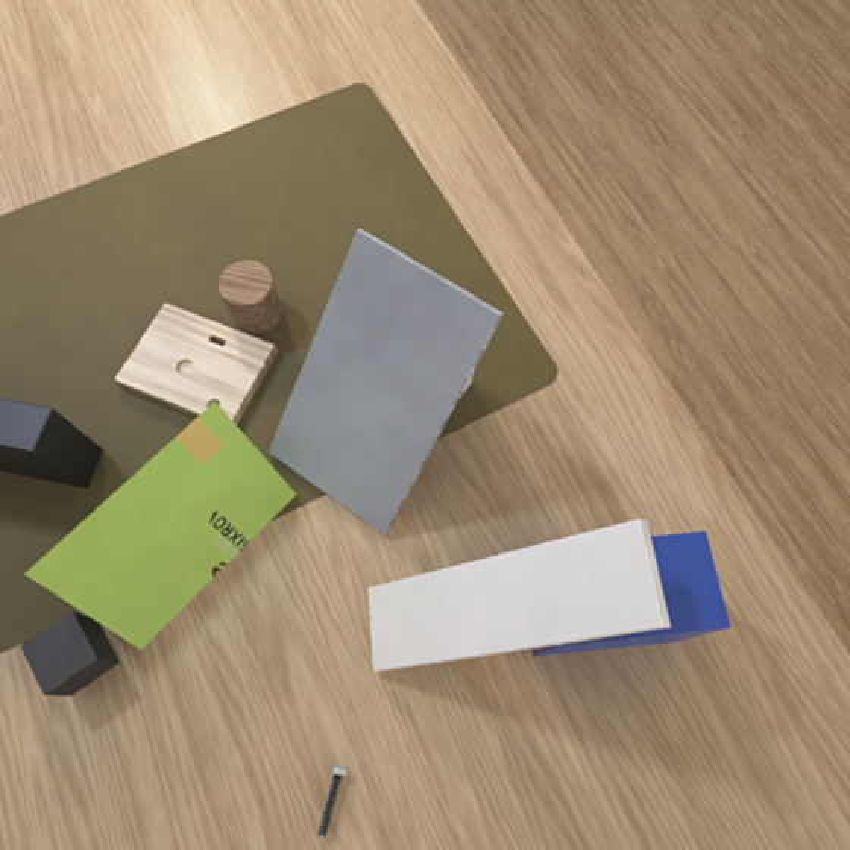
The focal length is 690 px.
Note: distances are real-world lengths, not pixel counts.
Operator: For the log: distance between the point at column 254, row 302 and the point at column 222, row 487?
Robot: 0.124 metres
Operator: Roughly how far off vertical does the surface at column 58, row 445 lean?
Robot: 0 deg
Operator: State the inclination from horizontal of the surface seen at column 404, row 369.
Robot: 45 deg
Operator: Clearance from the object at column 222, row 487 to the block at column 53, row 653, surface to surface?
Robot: 0.006 metres
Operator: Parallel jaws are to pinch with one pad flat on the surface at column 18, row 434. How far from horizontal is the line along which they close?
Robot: 90 deg
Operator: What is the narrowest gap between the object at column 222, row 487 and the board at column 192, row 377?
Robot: 0.016 metres
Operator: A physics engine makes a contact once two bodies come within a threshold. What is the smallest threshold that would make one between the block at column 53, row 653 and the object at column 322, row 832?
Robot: 0.133 metres
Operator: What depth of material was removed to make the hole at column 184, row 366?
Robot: 0.003 metres
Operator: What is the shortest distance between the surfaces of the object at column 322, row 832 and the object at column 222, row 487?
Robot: 0.123 metres
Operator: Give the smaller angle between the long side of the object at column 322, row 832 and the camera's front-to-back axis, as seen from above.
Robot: 13 deg
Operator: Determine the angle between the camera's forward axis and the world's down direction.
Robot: 22 deg
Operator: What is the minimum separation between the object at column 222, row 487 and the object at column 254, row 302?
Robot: 0.085 metres
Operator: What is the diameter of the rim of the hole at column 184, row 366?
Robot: 0.011 metres
